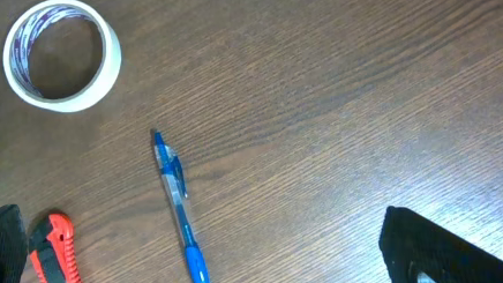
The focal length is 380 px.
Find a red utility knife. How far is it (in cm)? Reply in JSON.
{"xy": [52, 238], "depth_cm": 28.6}
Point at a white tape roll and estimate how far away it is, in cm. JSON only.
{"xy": [57, 8], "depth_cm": 31.1}
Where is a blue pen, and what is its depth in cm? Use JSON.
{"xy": [170, 165], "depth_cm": 29.2}
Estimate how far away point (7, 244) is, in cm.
8.6
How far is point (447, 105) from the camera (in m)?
0.287
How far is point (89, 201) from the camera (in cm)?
29.8
